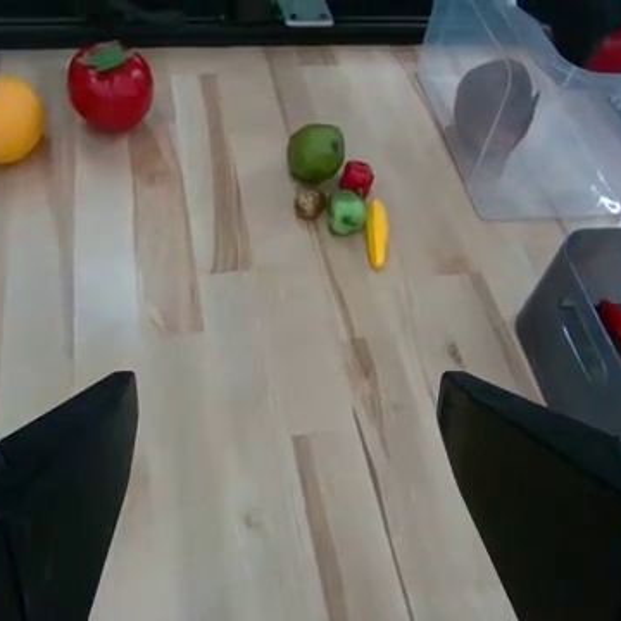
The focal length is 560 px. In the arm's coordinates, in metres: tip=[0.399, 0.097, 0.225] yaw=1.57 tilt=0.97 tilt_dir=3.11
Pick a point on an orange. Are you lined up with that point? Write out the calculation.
Orange: pixel (4, 109)
Where the gripper would land if lowered vertically: (245, 590)
Gap right in the image ≈ -0.186 m
Gap up in the image ≈ 0.311 m
Image right, in the arm's axes = (cos(yaw), sin(yaw)) = (cos(1.57), sin(1.57)) = (0.001, 1.000)
Image up, in the arm's axes = (-sin(yaw), cos(yaw)) = (-1.000, 0.001)
Move = gap right × image right + gap up × image up = -0.186 × (0.001, 1.000) + 0.311 × (-1.000, 0.001) = (-0.311, -0.186) m
New position = tip + move = (0.399, 0.097) + (-0.311, -0.186) = (0.088, -0.089) m
Distance to move = √((-0.311)² + (-0.186)²) = 0.362 m
Lined up (within 0.02 m)? 0.362 ≥ 0.02, so no
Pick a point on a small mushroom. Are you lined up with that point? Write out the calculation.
Small mushroom: pixel (311, 200)
Where the gripper would land if lowered vertically: (245, 590)
Gap right in the image ≈ 0.048 m
Gap up in the image ≈ 0.272 m
Image right, in the arm's axes = (cos(yaw), sin(yaw)) = (cos(1.57), sin(1.57)) = (0.001, 1.000)
Image up, in the arm's axes = (-sin(yaw), cos(yaw)) = (-1.000, 0.001)
Move = gap right × image right + gap up × image up = 0.048 × (0.001, 1.000) + 0.272 × (-1.000, 0.001) = (-0.272, 0.048) m
New position = tip + move = (0.399, 0.097) + (-0.272, 0.048) = (0.127, 0.145) m
Distance to move = √((-0.272)² + 0.048²) = 0.276 m
Lined up (within 0.02 m)? 0.276 ≥ 0.02, so no
